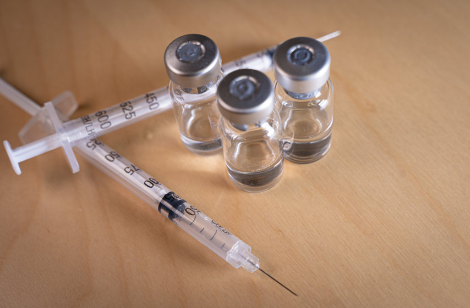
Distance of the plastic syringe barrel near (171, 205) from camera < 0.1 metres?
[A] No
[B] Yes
A
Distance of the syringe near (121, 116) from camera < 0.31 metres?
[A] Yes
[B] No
A
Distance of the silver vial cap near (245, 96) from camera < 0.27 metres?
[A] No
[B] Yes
B
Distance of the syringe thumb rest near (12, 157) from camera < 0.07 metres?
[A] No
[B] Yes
A
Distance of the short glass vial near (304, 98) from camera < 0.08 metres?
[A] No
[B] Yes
A
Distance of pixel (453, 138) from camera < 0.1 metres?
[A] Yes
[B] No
B
